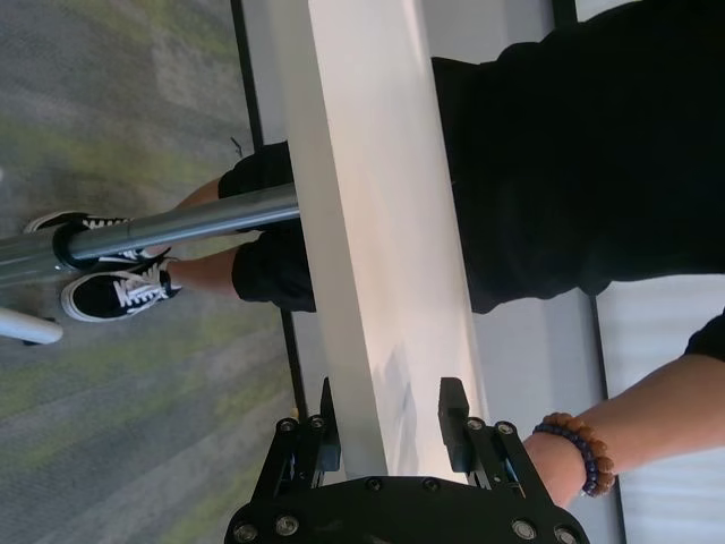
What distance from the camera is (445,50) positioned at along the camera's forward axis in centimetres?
131.7

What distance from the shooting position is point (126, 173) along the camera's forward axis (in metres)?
1.077

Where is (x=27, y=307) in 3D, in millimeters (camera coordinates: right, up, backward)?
(-630, -63, -832)

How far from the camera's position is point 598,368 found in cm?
123.3

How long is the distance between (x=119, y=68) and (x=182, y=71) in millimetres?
234

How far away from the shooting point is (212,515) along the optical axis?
119.9cm

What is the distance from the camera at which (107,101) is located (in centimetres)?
104.8

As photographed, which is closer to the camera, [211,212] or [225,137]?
[211,212]

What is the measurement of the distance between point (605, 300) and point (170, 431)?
118.1 cm

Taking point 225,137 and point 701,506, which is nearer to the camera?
point 701,506

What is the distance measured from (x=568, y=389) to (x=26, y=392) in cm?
129.2

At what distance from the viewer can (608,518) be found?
125.3 centimetres

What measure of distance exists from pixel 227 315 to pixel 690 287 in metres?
1.262

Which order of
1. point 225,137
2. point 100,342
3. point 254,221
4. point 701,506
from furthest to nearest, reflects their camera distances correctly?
point 225,137 > point 701,506 > point 100,342 > point 254,221

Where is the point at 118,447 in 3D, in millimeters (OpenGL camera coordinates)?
(-532, -377, -966)

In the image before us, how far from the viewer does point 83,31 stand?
1.012m

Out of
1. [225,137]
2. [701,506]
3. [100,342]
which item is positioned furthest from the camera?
[225,137]

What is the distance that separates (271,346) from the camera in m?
1.544

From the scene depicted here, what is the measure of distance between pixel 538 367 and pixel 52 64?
1420 mm

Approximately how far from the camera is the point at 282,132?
5.170 ft

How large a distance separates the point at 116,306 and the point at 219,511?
0.665 meters

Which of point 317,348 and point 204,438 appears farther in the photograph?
point 317,348

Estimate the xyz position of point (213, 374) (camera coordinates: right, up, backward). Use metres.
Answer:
(-0.422, -0.284, -1.264)
